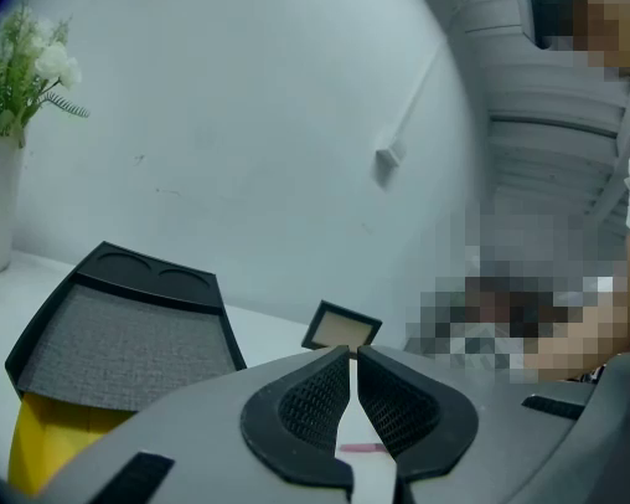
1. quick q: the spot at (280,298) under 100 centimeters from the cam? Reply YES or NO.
YES
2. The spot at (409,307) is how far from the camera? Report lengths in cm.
The spot at (409,307) sits about 103.2 centimeters away.
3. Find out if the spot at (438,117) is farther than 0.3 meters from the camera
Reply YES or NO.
YES
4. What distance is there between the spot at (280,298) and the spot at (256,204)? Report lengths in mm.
About 259 millimeters apart.
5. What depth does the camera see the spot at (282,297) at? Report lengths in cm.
That's 52.0 centimeters.
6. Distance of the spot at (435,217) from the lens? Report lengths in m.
0.892 meters, roughly.
